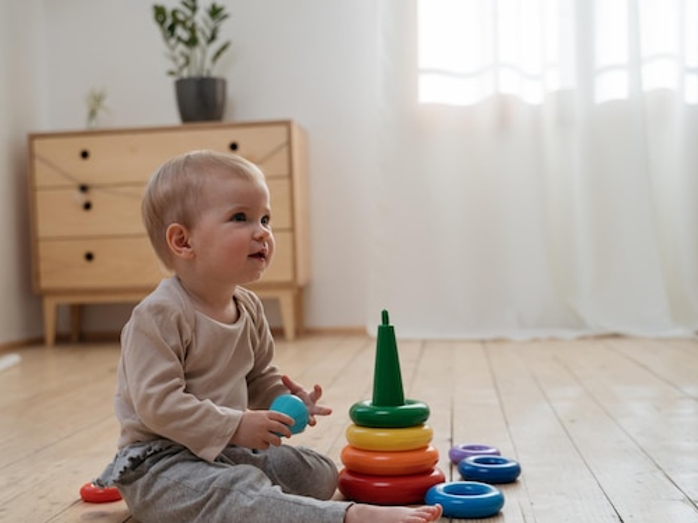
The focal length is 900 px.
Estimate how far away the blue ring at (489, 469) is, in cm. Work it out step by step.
Opposite edges: (457, 468), (521, 471)
Actual size ~ 9.3 cm
Size in pixels = sqrt((521 - 457)**2 + (471 - 468)**2) = 64 px
Depth = focal length * actual size / size in pixels = 900 * 9.3 / 64 = 130.8 cm
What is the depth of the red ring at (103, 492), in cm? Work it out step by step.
Opposite edges: (79, 493), (120, 493)
Actual size ~ 5.8 cm
Size in pixels = 120 - 79 = 41 px
Depth = focal length * actual size / size in pixels = 900 * 5.8 / 41 = 127.3 cm
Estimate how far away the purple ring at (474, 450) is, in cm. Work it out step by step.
Opposite edges: (449, 459), (497, 449)
Actual size ~ 7.8 cm
Size in pixels = sqrt((497 - 449)**2 + (459 - 449)**2) = 49 px
Depth = focal length * actual size / size in pixels = 900 * 7.8 / 49 = 143.3 cm
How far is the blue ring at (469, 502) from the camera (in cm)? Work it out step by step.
Opposite edges: (424, 499), (504, 499)
Actual size ~ 10.1 cm
Size in pixels = 504 - 424 = 80 px
Depth = focal length * actual size / size in pixels = 900 * 10.1 / 80 = 113.6 cm
